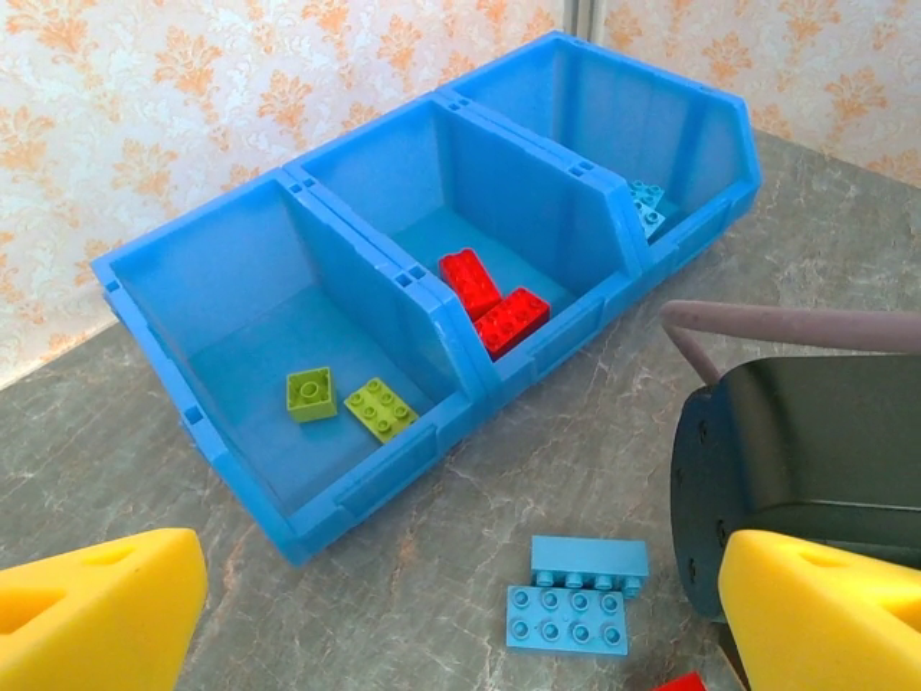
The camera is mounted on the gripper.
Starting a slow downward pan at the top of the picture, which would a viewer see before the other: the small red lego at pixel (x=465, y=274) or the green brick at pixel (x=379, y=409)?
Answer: The small red lego.
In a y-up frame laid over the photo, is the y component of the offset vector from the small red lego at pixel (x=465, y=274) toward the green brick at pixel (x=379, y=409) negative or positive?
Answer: Negative.
